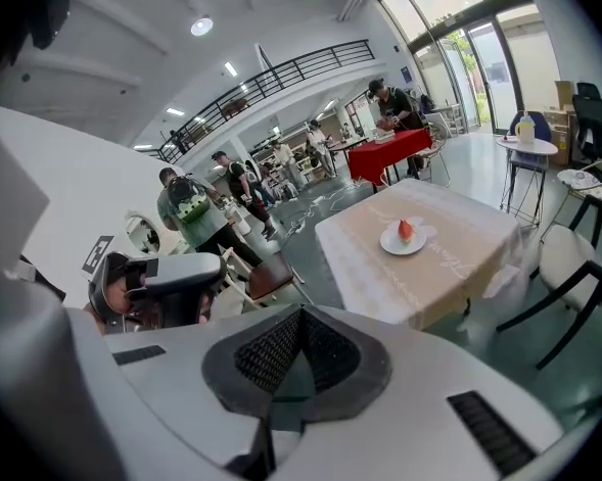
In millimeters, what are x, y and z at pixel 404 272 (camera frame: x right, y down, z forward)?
(288, 93, 385)

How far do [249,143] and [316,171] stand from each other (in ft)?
8.61

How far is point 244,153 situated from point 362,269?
192.22 inches

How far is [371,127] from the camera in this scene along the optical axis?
17.043ft

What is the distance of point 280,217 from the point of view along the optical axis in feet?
10.95

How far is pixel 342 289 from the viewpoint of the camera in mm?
447

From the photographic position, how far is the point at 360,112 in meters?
5.02

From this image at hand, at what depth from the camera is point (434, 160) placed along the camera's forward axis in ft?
6.74

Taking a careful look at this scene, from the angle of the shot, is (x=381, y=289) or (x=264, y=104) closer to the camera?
(x=381, y=289)

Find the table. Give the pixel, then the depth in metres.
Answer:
(433, 274), 0.329 metres

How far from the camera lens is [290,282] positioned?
97.8 cm

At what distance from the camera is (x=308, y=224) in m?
2.42

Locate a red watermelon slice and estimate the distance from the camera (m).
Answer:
(404, 229), 0.441 m

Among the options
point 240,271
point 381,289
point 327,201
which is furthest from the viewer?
point 327,201

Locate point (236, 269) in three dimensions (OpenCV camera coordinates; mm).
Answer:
(-1033, 469, 2384)

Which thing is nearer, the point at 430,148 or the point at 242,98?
the point at 430,148

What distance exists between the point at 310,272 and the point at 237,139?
4473 millimetres

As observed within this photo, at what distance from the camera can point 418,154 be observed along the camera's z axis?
1.33 metres

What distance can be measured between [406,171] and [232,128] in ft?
15.11
